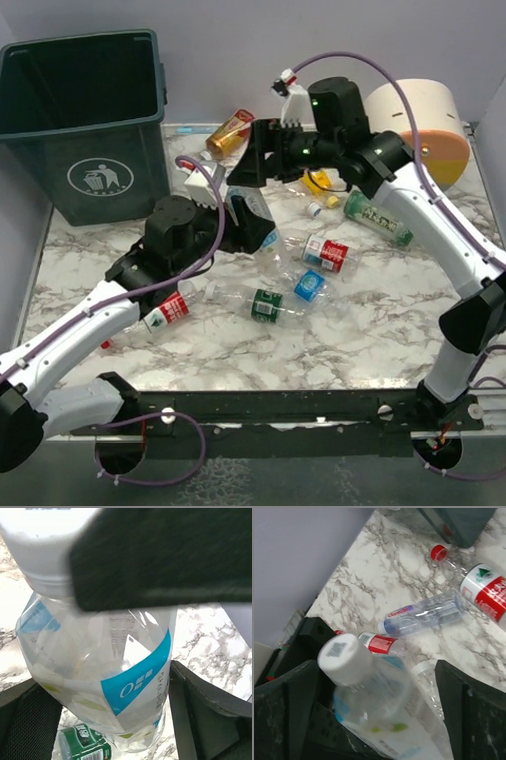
1. Lateral offset direction of the white cap at (345,660) relative to the TCP: left or right?
Left
